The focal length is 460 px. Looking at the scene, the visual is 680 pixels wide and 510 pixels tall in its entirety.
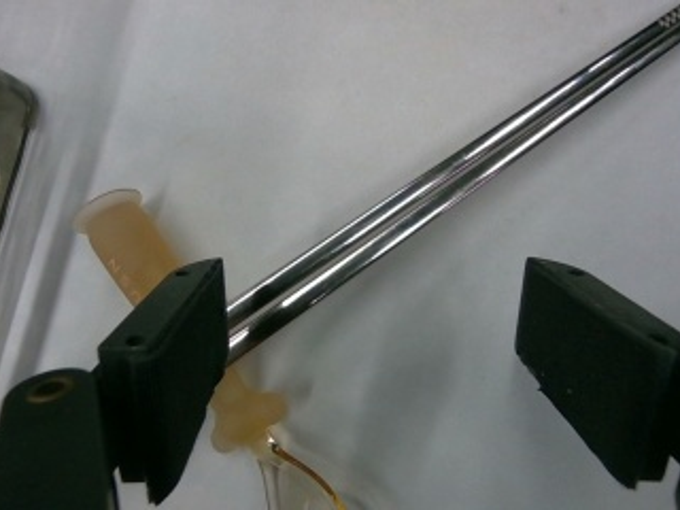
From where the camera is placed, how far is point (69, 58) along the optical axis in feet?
0.496

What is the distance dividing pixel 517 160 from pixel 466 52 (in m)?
0.035

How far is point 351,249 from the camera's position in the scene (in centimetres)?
13.3

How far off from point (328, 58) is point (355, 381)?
96 millimetres

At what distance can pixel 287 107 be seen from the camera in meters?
0.139

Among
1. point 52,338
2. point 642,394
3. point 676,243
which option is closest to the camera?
point 642,394

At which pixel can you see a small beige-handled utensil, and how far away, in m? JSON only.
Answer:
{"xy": [137, 249], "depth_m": 0.131}

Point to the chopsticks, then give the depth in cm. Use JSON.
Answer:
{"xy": [481, 149], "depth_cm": 13.0}

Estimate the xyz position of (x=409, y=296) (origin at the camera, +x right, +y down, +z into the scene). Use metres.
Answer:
(0.019, 0.012, 0.130)

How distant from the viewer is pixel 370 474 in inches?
5.01

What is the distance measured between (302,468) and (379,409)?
27 millimetres

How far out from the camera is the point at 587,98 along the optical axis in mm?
127

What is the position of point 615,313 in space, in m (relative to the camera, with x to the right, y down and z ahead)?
(0.044, 0.009, 0.073)

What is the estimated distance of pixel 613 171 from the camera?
12.5 centimetres

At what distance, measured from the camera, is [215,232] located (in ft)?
0.457

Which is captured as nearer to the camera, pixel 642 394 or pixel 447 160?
pixel 642 394

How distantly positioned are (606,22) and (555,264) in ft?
0.271

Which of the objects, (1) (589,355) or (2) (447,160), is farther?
(2) (447,160)

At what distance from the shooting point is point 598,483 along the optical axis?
12.0cm
